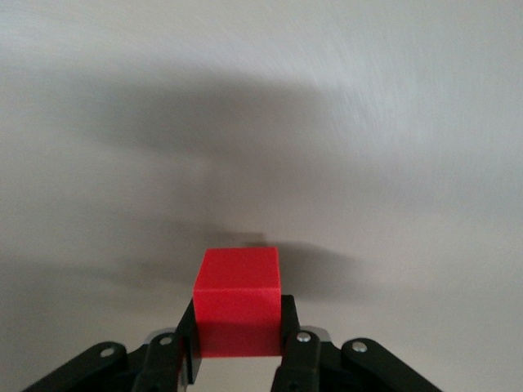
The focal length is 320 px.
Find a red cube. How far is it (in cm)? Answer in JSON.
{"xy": [239, 301], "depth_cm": 12.3}
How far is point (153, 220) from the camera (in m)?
0.17
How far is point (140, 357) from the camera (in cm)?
11.3
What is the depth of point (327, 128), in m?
0.15
